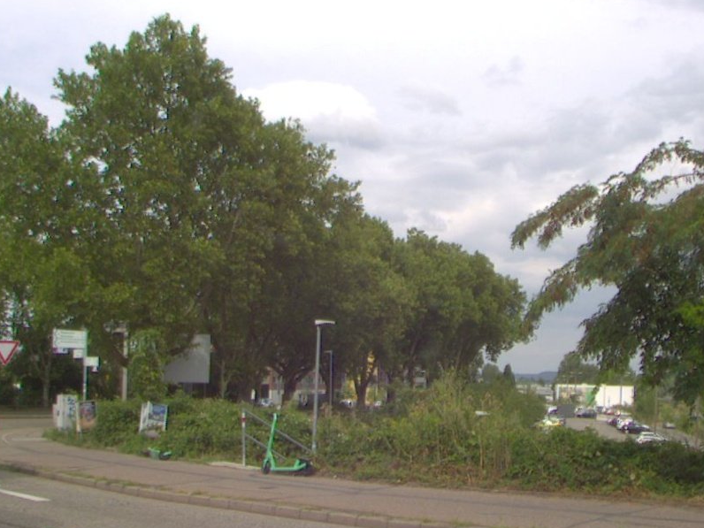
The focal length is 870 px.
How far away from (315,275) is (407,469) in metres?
37.9

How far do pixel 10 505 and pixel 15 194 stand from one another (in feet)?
113

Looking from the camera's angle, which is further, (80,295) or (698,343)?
(80,295)

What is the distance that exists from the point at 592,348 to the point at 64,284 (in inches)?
1290

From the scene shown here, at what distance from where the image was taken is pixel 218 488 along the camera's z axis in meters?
14.0

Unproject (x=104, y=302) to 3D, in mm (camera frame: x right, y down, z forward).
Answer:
(-12359, 1876, 43628)

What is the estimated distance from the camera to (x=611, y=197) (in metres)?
11.4

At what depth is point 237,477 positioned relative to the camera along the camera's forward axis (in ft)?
52.2

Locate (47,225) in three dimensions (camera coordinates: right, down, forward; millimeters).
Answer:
(-17011, -1960, 49258)

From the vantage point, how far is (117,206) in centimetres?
4852

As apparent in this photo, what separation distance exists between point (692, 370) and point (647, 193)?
2.52 meters

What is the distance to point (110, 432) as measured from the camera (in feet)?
79.0

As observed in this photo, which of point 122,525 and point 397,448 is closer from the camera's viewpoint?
point 122,525

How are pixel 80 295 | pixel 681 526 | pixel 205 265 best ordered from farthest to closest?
1. pixel 205 265
2. pixel 80 295
3. pixel 681 526

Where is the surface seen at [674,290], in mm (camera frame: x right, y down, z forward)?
(4714, 384, 12699)

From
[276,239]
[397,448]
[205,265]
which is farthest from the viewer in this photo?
[276,239]

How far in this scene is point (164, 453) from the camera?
19.9 meters

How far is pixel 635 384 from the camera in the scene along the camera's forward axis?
14599 mm

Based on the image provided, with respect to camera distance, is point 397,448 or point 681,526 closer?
point 681,526

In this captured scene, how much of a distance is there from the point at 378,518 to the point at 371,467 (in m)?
4.80

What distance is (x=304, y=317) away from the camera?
56.1 meters

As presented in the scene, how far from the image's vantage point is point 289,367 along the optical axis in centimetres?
6732

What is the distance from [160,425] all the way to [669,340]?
13483mm
